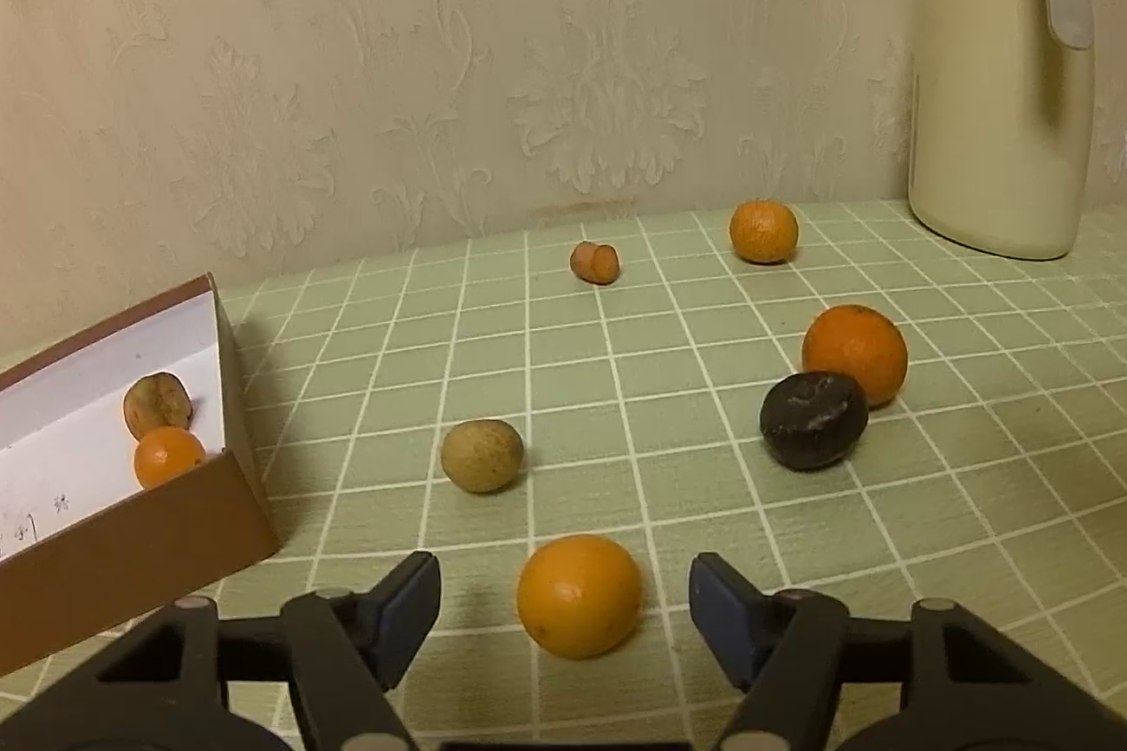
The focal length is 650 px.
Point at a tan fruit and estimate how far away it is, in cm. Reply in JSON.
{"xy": [482, 456], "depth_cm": 21.2}
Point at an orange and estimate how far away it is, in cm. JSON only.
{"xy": [579, 594], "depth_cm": 15.5}
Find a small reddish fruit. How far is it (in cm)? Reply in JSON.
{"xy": [594, 261], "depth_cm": 34.0}
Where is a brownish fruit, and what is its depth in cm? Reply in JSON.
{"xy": [157, 404], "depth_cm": 25.8}
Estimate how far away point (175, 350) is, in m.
0.34
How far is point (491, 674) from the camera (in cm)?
16.5
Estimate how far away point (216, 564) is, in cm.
19.6
